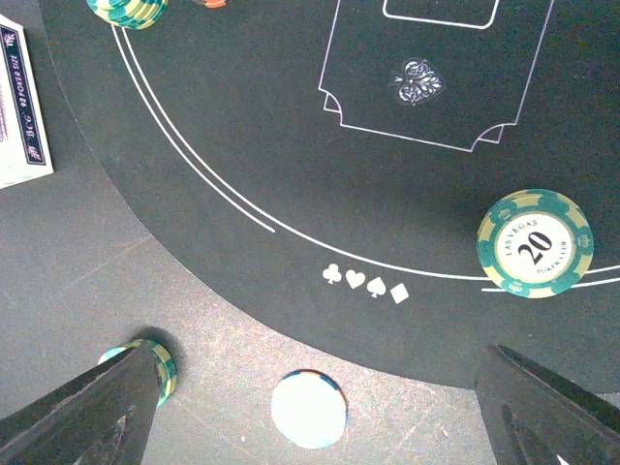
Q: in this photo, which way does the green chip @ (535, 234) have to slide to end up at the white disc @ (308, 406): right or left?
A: left
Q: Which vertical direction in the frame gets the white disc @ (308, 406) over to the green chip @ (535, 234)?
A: up
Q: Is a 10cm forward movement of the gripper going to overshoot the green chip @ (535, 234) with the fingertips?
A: yes
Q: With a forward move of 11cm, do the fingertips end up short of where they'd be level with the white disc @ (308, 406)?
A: no
